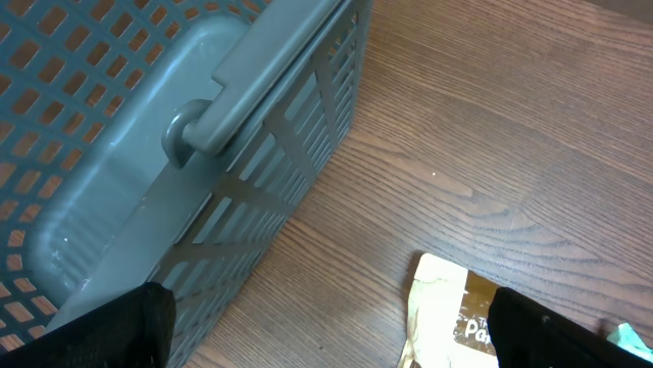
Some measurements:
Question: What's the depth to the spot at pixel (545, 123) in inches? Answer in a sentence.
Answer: From the lens, the spot at pixel (545, 123) is about 13.8 inches away.

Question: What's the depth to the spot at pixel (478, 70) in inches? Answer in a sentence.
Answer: From the lens, the spot at pixel (478, 70) is about 14.7 inches away.

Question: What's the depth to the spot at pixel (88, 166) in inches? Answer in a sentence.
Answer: From the lens, the spot at pixel (88, 166) is about 14.8 inches away.

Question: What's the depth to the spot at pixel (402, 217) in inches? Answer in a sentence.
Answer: From the lens, the spot at pixel (402, 217) is about 13.8 inches away.

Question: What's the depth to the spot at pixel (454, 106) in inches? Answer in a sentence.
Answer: From the lens, the spot at pixel (454, 106) is about 14.5 inches away.

